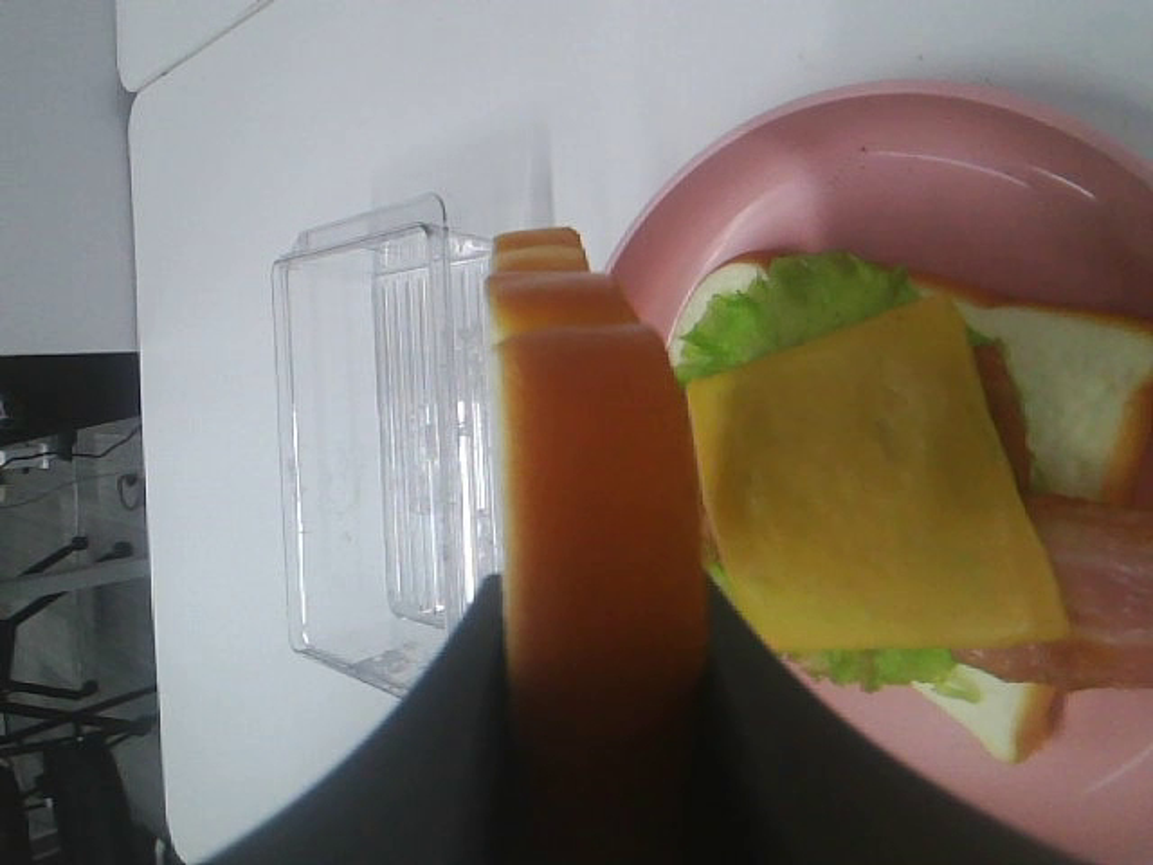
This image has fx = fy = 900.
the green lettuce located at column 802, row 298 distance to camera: 245 millimeters.
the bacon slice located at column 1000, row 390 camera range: 203 millimeters.
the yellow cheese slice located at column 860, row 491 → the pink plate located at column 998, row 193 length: 82 millimeters.
